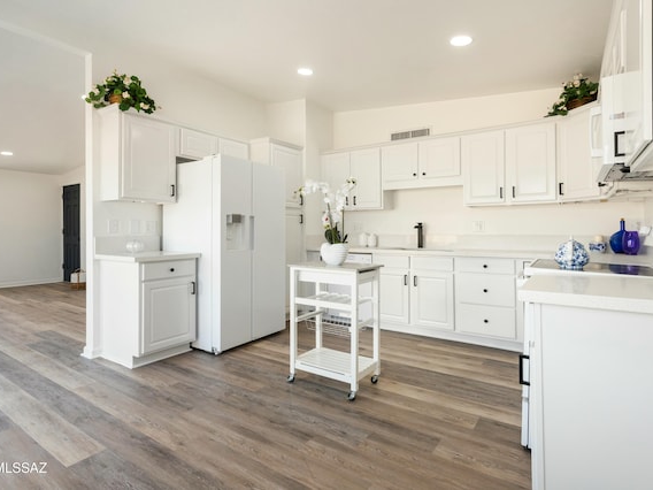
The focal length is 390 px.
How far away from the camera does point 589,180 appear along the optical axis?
3.43 m

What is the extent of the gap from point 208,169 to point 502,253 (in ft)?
9.08

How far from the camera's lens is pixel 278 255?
403cm

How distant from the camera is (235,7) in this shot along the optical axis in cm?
274

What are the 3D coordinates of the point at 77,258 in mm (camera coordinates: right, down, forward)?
(-5232, 277, 7978)

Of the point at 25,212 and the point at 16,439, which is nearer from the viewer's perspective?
the point at 16,439

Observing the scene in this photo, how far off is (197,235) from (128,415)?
1.64 m

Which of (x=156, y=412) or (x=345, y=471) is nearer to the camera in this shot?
(x=345, y=471)

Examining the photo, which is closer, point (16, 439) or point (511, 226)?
point (16, 439)

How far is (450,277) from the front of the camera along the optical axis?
12.5 ft

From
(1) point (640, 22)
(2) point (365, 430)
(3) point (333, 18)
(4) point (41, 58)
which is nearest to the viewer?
(1) point (640, 22)

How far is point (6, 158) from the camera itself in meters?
6.76

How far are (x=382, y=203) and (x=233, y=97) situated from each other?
2138mm

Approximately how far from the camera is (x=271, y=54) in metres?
3.53

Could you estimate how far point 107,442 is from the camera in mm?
1970

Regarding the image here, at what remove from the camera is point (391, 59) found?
358 centimetres

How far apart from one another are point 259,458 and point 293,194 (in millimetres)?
3204

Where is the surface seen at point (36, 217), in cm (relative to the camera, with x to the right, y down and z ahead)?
(-613, -57, 799)

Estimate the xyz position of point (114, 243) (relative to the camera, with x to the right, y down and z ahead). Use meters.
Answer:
(-1.86, -0.02, 3.33)

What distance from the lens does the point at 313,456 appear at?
1884mm

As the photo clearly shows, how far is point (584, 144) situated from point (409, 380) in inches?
101

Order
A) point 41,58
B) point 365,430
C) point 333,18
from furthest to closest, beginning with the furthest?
point 41,58
point 333,18
point 365,430

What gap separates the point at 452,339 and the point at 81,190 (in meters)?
7.69
